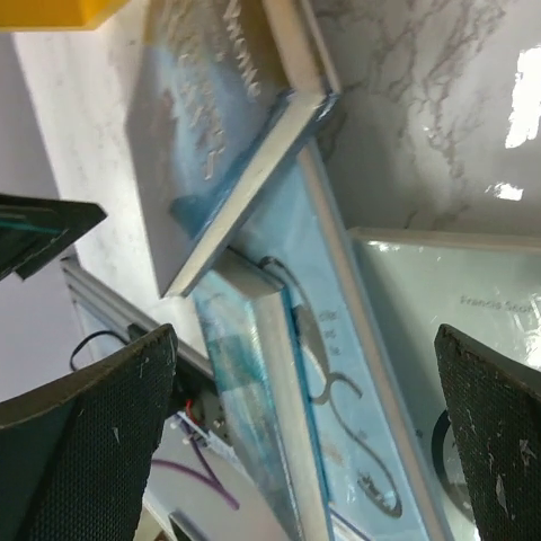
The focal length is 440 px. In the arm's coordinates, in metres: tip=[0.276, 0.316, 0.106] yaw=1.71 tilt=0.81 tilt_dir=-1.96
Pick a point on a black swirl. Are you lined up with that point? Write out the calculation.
Black swirl: at (339, 351)
Spot straight below the gripper: (399, 271)
Gap right in the image: about -0.016 m
Gap up in the image: about -0.040 m
Image right, in the arm's axes = (cos(yaw), sin(yaw)) = (cos(1.71), sin(1.71)) = (-0.139, 0.990)
Image up, in the arm's axes = (-sin(yaw), cos(yaw)) = (-0.990, -0.139)
Move = gap right * image right + gap up * image up = -0.016 * (-0.139, 0.990) + (-0.040) * (-0.990, -0.139) = (0.042, -0.010) m
Goal = tip + move = (0.276, 0.316) + (0.042, -0.010) = (0.318, 0.306) m
Length of the move = sqrt(0.042^2 + (-0.010)^2) = 0.043 m
Lined up (within 0.02 m)? 0.043 >= 0.02, so no
